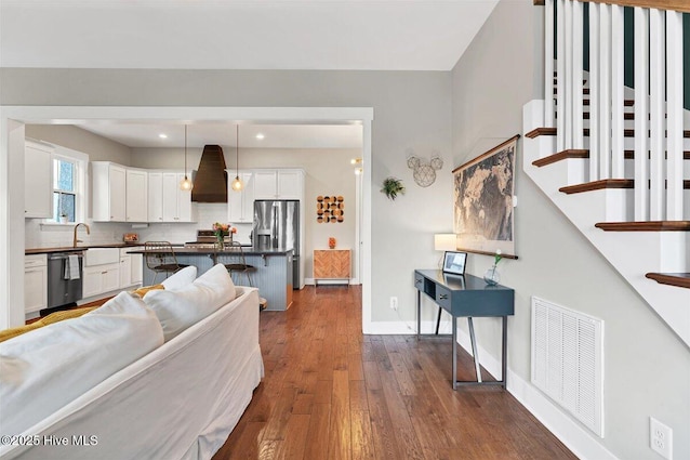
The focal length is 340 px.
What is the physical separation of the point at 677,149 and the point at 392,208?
2597 millimetres

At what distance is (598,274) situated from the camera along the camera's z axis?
1688 mm

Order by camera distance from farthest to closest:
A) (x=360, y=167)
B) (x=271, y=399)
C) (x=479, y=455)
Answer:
(x=360, y=167) > (x=271, y=399) > (x=479, y=455)

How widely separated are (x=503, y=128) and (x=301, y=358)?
2609mm

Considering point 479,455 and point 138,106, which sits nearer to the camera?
point 479,455

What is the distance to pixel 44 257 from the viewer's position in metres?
4.67

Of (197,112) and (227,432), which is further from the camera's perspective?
(197,112)

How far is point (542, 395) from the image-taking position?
2104mm

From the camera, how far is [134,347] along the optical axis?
123 cm

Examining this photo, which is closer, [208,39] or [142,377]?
[142,377]

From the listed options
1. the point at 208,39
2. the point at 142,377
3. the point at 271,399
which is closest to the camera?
the point at 142,377

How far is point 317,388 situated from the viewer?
8.27 feet

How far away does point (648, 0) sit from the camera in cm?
142

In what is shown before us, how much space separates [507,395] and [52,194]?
6.61m

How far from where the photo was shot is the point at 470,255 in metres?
3.39

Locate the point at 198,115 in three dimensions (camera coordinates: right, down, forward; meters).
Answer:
(-1.64, -1.29, 3.78)

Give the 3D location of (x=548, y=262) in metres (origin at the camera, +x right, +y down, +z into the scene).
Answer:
(1.25, 0.20, 2.07)

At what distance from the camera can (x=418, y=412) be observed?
218 cm

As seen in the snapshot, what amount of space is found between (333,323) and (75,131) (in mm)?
5602

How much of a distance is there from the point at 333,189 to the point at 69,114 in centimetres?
466

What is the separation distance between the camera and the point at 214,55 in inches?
139

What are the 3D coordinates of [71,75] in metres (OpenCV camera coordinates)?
(-3.05, -1.73, 3.76)

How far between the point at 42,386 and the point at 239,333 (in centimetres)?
128
